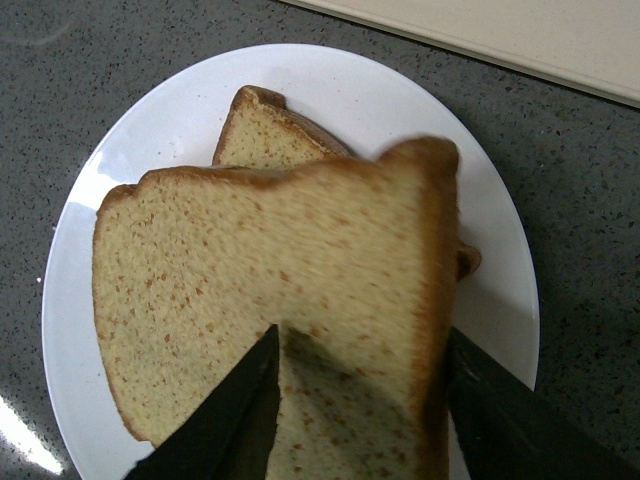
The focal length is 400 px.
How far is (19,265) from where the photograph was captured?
0.245 m

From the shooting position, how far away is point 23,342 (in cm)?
23.7

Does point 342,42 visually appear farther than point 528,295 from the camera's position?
Yes

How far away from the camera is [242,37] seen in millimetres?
205

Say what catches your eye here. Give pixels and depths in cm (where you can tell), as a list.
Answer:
- top slice (261, 271): 10.9 cm
- plate (88, 228)

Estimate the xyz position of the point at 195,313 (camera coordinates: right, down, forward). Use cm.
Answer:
(-4.0, 2.2, 12.7)

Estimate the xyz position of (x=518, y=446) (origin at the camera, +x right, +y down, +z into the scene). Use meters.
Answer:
(0.033, 0.033, 0.065)

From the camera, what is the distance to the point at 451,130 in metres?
0.139

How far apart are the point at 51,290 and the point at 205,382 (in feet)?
0.404

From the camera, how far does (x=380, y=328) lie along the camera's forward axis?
0.297ft

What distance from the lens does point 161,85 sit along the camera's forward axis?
7.18 inches

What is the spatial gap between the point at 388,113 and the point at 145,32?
16.9 cm

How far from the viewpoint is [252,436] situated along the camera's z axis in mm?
72

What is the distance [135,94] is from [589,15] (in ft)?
0.727

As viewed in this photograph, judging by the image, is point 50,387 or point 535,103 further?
point 50,387

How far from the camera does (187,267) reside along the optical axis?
0.129 m

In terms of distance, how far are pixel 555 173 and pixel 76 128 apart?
25.9 centimetres

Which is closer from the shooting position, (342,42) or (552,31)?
(552,31)
